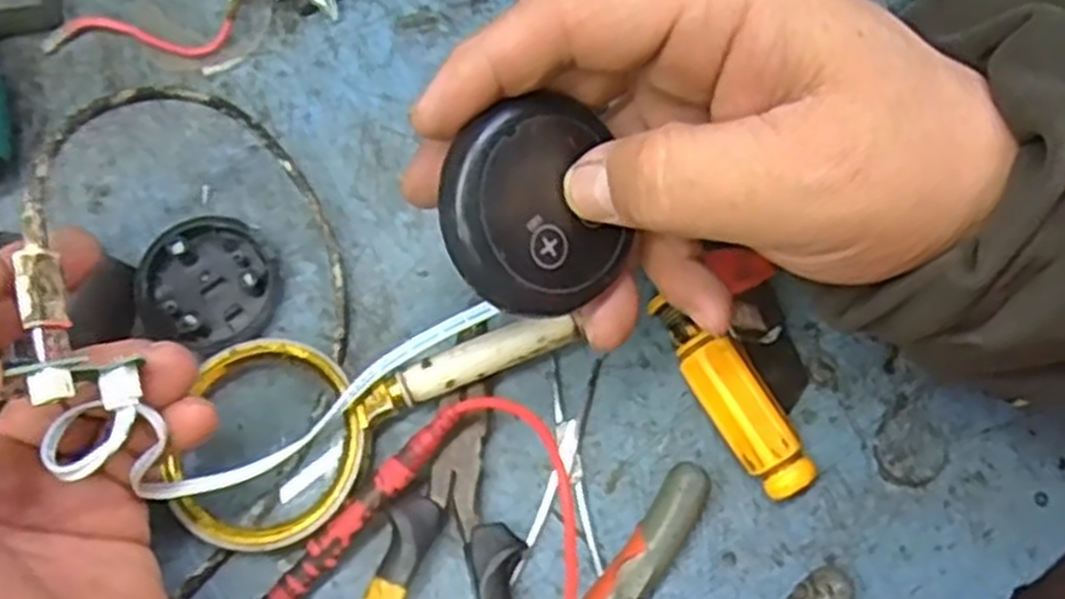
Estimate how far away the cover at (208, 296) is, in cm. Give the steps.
Opposite edges: (134, 288), (282, 289)
Real size: about 5.2 cm
Size in the image = sqrt((282 - 134)^2 + (289 - 288)^2) = 148 px
Focal length: about 910 px
Distance = focal length * real size / size in the image = 910 * 5.2 / 148 = 32.0 cm
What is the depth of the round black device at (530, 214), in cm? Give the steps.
Opposite edges: (542, 90), (542, 318)
Real size: about 6.0 cm
Size in the image = 318 - 90 = 228 px
Distance = focal length * real size / size in the image = 910 * 6.0 / 228 = 23.9 cm
